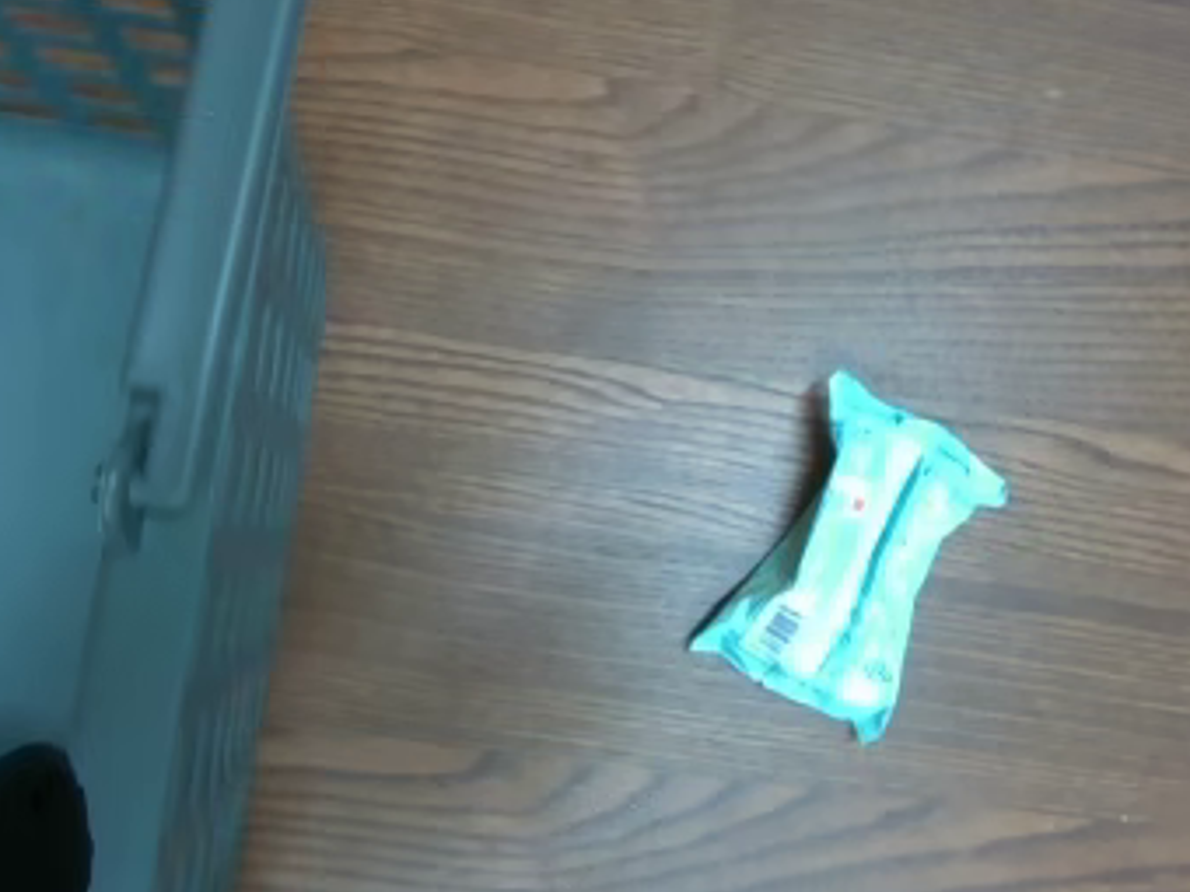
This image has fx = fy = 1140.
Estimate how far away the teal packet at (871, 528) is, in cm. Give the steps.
Real size ≈ 12.2 cm
Edges: (784, 694), (928, 422)
Size in pixels = √((928 - 784)² + (694 - 422)²) = 308 px
Distance = focal length × real size / size in pixels = 1140 × 12.2 / 308 = 45.2 cm
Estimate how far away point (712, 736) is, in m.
0.460
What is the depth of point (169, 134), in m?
0.438
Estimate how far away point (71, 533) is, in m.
0.440
